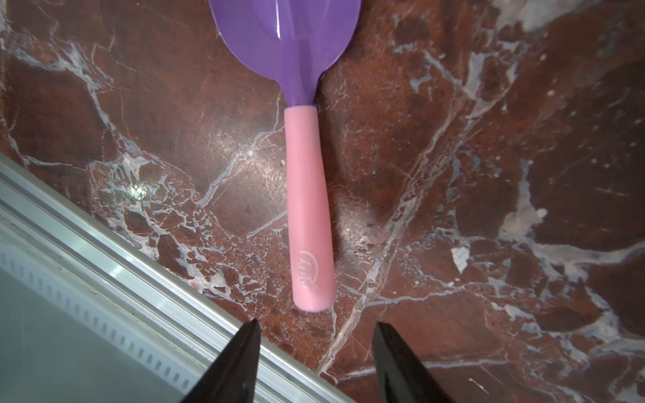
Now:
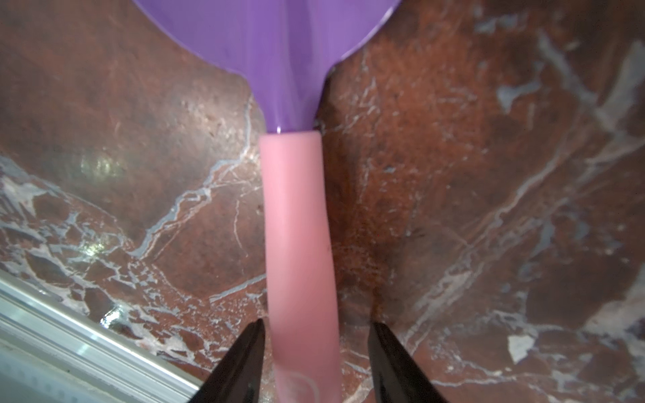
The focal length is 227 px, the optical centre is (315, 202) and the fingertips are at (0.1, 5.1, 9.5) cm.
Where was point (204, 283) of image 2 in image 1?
[244, 223]
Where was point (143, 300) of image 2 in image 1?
[199, 242]
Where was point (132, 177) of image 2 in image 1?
[206, 147]
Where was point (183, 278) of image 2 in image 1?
[230, 220]
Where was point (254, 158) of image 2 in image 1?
[280, 129]
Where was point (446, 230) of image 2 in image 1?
[396, 168]
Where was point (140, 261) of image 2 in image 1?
[202, 209]
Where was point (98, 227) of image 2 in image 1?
[178, 185]
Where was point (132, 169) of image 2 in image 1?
[206, 142]
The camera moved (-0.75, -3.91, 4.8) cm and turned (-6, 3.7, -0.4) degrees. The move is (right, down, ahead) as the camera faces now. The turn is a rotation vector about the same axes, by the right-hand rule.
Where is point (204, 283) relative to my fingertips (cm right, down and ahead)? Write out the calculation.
In image 1: (244, 223)
Lens distortion: small
Corrected for the turn = (244, 223) rotated by (6, -3.7, 0.4) degrees = (228, 199)
Shift in y = 199 − 283 = -84 px
Pixels from centre = 199 − 202 = -3 px
Depth = (focal length × move down − pixels from centre × move ahead) / shift = (227 × (-3.91) − (-3) × 4.8) / (-84) = (-887.57 − (-14.4)) / (-84) = -873.17 / (-84) = 10.4 cm
Right of the camera ≈ -5.1 cm
Down from the camera ≈ 3.5 cm
From the fingertips = (right, down, depth) − fingertips = (-5.1, 3.5, 10.4) − (0.1, 5.1, 9.5) = (-5.2, -1.6, 0.9) cm
Between the fingers? no
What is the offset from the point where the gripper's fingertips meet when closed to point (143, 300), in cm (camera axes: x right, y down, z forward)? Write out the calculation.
In image 1: (199, 242)
Lens distortion: small
Corrected for the turn = (199, 242) rotated by (6, -3.7, 0.4) degrees = (181, 218)
Shift in y = 218 − 300 = -82 px
Pixels from centre = 218 − 202 = 16 px
Depth = (focal length × move down − pixels from centre × move ahead) / shift = (227 × (-3.91) − 16 × 4.8) / (-82) = (-887.57 − 76.8) / (-82) = -964.37 / (-82) = 11.8 cm
Right of the camera ≈ -8.9 cm
Down from the camera ≈ 4.7 cm
From the fingertips = (right, down, depth) − fingertips = (-8.9, 4.7, 11.8) − (0.1, 5.1, 9.5) = (-9.0, -0.4, 2.3) cm
Between the fingers? no
